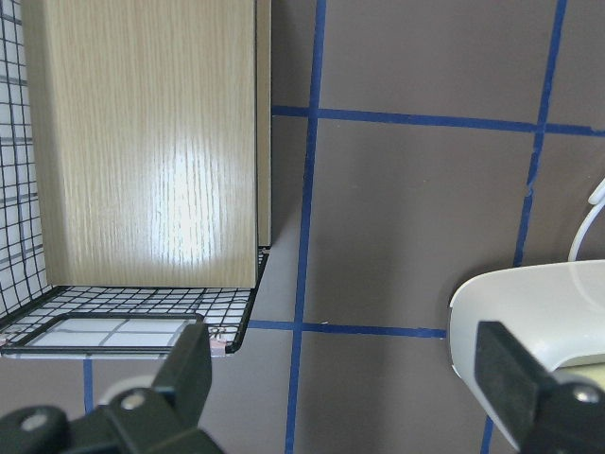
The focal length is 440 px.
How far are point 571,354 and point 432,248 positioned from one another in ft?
0.54

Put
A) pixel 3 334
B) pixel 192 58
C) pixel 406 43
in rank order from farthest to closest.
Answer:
pixel 406 43
pixel 192 58
pixel 3 334

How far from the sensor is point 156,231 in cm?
38.7

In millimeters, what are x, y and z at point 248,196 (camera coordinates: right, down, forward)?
(-53, -30, 409)

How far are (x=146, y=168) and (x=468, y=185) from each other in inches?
12.98

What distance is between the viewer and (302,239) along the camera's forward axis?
0.48m

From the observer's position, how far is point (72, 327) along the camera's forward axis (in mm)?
346

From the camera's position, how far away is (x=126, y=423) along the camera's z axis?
0.296 ft

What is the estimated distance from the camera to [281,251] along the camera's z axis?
47.7cm

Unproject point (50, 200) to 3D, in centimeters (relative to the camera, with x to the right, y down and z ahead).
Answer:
(-22.1, -2.4, 38.0)

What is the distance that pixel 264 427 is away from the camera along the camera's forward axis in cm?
50.5

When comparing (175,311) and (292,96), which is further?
(292,96)

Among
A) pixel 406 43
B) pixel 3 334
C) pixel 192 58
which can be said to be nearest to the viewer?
pixel 3 334

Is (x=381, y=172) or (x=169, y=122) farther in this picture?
(x=381, y=172)

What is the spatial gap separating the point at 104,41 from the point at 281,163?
0.638 ft

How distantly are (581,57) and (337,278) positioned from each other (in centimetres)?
35.0

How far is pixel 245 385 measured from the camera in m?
0.50

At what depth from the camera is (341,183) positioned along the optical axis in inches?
18.64

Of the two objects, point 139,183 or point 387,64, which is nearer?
point 139,183

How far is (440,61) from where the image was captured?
1.507ft

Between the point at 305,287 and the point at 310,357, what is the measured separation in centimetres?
8.1

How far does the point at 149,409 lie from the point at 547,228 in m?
0.49

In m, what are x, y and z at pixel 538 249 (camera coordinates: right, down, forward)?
(0.259, 0.023, 0.486)
